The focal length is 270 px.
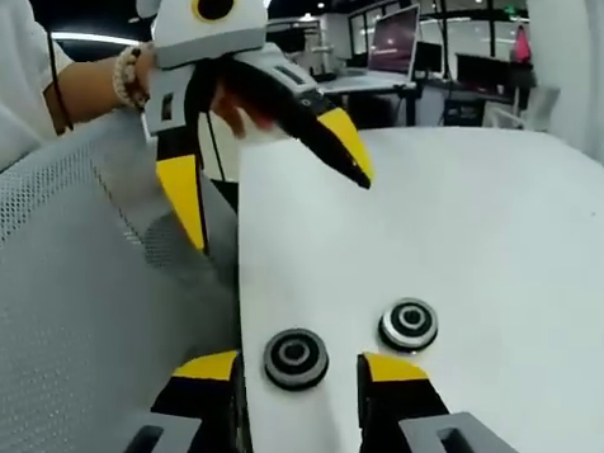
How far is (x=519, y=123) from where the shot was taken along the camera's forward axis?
3.707ft

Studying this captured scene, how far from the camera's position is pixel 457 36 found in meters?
2.411

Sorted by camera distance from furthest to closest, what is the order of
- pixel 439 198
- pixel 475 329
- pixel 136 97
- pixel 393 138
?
pixel 393 138
pixel 439 198
pixel 136 97
pixel 475 329

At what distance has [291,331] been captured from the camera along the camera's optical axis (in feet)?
0.576

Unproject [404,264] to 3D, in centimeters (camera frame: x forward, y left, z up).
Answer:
(23.6, -9.5, -3.6)

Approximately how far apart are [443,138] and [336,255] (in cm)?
43.2

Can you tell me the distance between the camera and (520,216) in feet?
0.878

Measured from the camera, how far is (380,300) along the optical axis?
0.682 ft

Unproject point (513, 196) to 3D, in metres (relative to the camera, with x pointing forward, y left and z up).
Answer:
(0.306, -0.313, 0.043)

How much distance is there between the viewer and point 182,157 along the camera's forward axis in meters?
0.120

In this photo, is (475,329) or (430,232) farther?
(430,232)

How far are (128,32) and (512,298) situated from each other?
5122 mm

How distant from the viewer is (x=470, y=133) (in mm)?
537

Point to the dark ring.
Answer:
(272, 358)

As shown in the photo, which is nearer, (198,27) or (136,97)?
(198,27)

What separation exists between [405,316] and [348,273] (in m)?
0.075

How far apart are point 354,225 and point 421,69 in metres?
2.433

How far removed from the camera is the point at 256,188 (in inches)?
15.14
